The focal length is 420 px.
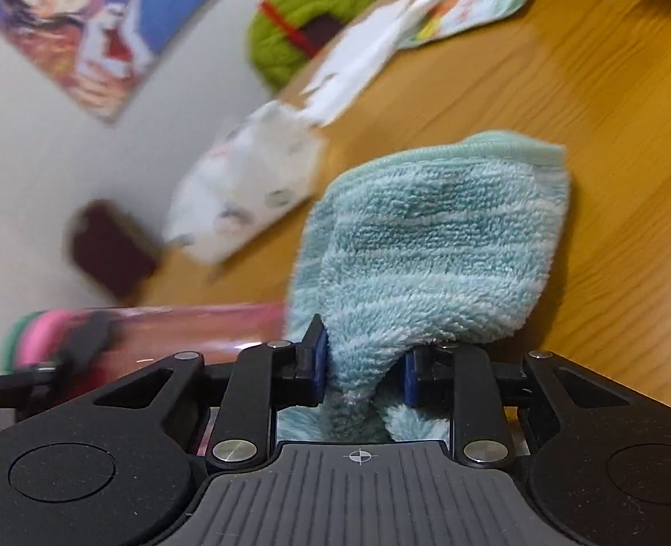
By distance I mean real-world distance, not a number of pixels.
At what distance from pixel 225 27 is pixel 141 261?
1.002m

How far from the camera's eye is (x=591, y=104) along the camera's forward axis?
16.5 centimetres

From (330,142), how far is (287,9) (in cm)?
114.2

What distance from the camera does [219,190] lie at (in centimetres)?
36.7

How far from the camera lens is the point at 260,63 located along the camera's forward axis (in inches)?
52.68

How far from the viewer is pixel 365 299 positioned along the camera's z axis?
0.117 meters

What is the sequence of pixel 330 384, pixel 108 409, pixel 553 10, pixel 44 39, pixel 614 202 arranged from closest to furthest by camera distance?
1. pixel 108 409
2. pixel 330 384
3. pixel 614 202
4. pixel 553 10
5. pixel 44 39

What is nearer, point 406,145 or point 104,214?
point 406,145

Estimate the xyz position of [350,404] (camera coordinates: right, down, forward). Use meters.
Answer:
(0.004, 0.035, 0.111)

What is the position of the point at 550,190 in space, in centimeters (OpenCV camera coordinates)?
(7.0, -2.6, 12.4)

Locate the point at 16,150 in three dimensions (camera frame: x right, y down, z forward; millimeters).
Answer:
(-1419, -488, 1423)

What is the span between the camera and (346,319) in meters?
0.116

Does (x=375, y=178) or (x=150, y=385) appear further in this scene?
(x=375, y=178)

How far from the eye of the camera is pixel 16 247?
63.91 inches

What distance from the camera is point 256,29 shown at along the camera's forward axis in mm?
1282

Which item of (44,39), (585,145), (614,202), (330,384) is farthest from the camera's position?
(44,39)

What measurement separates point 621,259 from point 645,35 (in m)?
0.136

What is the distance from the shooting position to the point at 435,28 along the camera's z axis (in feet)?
1.121

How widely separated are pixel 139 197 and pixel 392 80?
62.84 inches

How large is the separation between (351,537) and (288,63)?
1.481 m

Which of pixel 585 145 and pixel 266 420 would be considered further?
pixel 585 145

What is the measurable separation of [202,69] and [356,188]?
1.594 meters

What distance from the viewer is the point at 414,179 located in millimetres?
124
